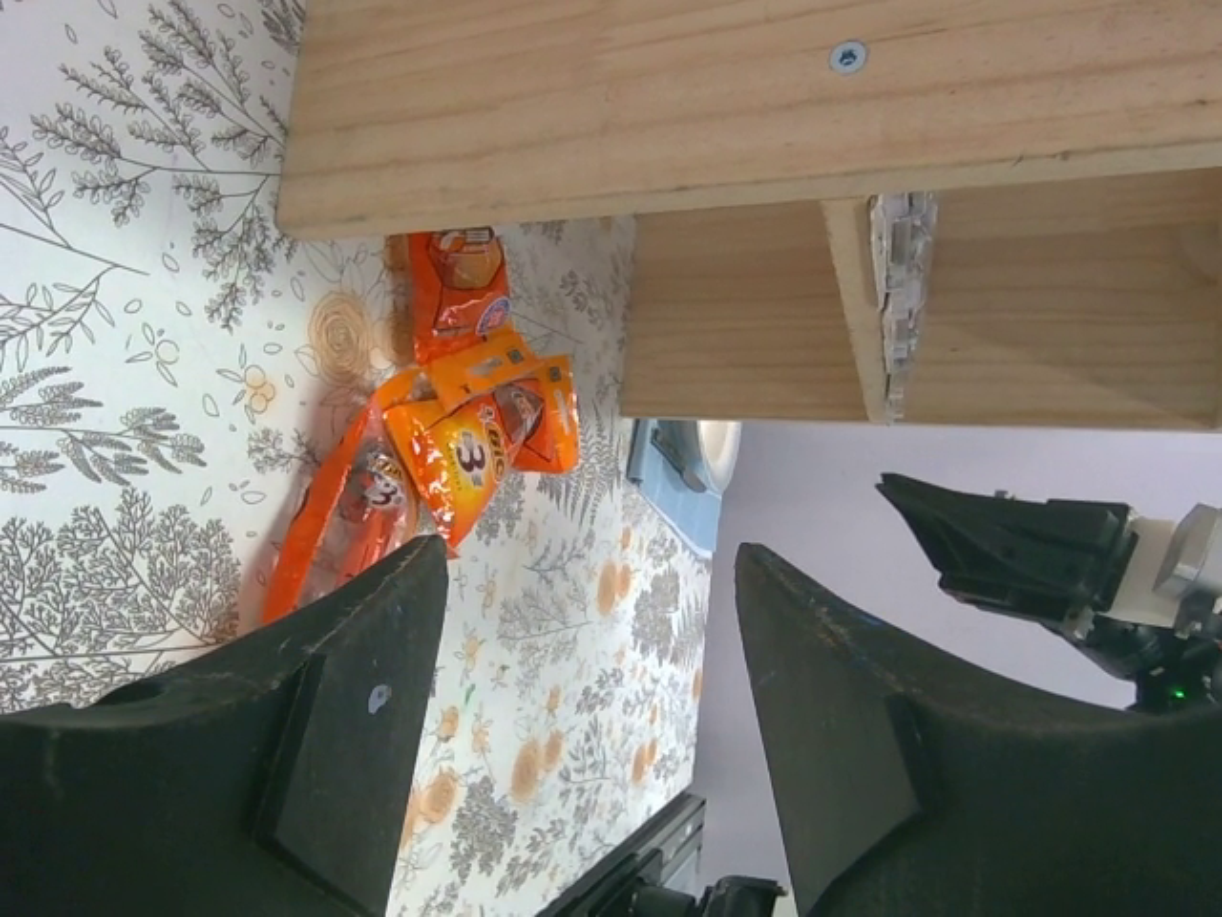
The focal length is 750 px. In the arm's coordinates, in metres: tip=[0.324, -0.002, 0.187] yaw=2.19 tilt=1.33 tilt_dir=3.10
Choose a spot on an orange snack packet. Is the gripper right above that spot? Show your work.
Orange snack packet: at (455, 268)
Where the gripper would land: (42, 523)
Error right in the image ≈ 0.171 m
Error up in the image ≈ 0.110 m
Image right, in the arm's axes = (cos(yaw), sin(yaw)) = (cos(2.19), sin(2.19)) = (-0.580, 0.814)
Image up, in the arm's axes = (-sin(yaw), cos(yaw)) = (-0.814, -0.580)
Move = error right * image right + error up * image up = 0.171 * (-0.580, 0.814) + 0.110 * (-0.814, -0.580) = (-0.189, 0.075) m
Target = tip + move = (0.324, -0.002) + (-0.189, 0.075) = (0.135, 0.073) m
Distance to move = sqrt((-0.189)^2 + 0.075^2) = 0.203 m
Lined up (within 0.02 m)? 0.203 >= 0.02, so no
